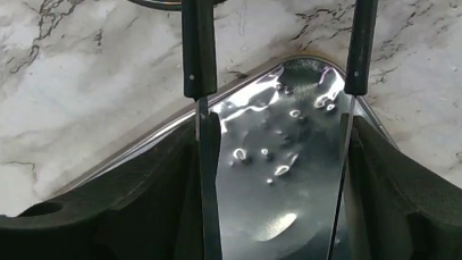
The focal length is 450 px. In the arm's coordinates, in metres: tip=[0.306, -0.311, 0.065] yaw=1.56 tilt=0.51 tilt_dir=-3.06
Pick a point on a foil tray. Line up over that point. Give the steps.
Foil tray: pixel (278, 173)
Going straight down, the gripper lands at: (288, 73)
Offset right in the image ≈ -0.005 m
Offset up in the image ≈ -0.053 m
Image right, in the arm's axes = (cos(yaw), sin(yaw)) = (cos(1.56), sin(1.56)) = (0.011, 1.000)
Image up, in the arm's axes = (-sin(yaw), cos(yaw)) = (-1.000, 0.011)
Move = offset right · image right + offset up · image up = -0.005 · (0.011, 1.000) + (-0.053) · (-1.000, 0.011) = (0.053, -0.006) m
Goal = tip + move = (0.306, -0.311) + (0.053, -0.006) = (0.359, -0.317) m
Length of the move = √(0.053² + (-0.006)²) = 0.053 m
Lined up to begin with (within 0.02 m)? 0.053 ≥ 0.02, so no
